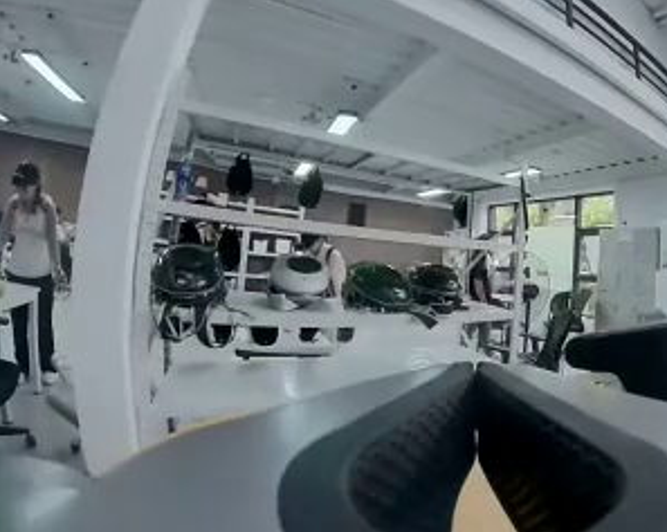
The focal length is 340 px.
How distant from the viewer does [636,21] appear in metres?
2.361

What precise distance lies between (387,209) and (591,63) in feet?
14.095

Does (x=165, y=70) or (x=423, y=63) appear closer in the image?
(x=165, y=70)

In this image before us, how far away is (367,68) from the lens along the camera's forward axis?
2684 mm

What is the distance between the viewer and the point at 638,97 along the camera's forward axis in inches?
74.55

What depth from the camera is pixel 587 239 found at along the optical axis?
4.471 metres

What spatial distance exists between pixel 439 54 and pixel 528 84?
27.97 inches

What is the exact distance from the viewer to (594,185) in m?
4.062

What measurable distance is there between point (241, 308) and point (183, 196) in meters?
0.546

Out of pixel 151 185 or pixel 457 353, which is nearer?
pixel 151 185

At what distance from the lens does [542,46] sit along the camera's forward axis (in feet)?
5.491

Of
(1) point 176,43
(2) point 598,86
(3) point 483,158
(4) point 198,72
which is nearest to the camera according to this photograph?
(1) point 176,43

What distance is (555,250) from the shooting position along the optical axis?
505.8 cm

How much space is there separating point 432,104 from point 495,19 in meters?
1.563

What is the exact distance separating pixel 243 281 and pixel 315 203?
4.413m

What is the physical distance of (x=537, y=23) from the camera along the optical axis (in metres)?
1.544

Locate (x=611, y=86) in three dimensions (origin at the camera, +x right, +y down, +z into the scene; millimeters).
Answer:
(2219, -1462, 1872)

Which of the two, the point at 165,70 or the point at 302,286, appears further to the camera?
the point at 302,286

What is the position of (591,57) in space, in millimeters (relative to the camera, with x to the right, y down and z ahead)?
(1825, -1544, 1682)

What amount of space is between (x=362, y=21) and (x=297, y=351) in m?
2.297

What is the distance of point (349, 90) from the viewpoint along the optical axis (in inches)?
125.50

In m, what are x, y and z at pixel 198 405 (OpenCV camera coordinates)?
(-0.622, 0.623, 1.599)

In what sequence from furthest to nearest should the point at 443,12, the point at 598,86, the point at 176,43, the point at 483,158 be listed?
the point at 483,158, the point at 598,86, the point at 443,12, the point at 176,43
